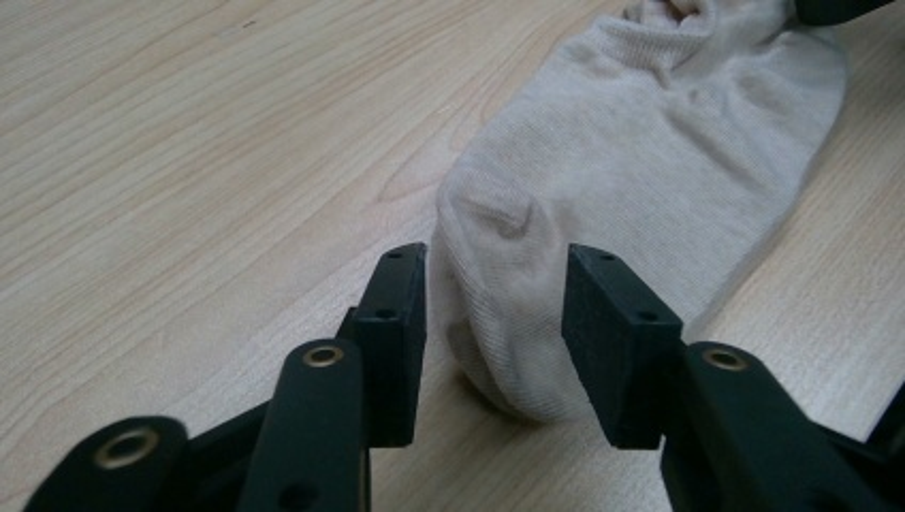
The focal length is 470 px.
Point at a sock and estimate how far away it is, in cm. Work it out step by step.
Location: (639, 158)
Opposite edges: (512, 100), (740, 280)
Span in pixels = √((740 − 512)² + (280 − 100)²) = 290 px
Physical span ≈ 8.8 cm
Distance = focal length × physical span ÷ span in pixels = 470 × 8.8 ÷ 290 = 14.3 cm
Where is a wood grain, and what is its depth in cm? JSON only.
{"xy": [237, 133], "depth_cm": 16.7}
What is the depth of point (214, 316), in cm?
13.6
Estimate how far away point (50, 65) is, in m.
0.18
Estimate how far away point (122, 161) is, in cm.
16.3
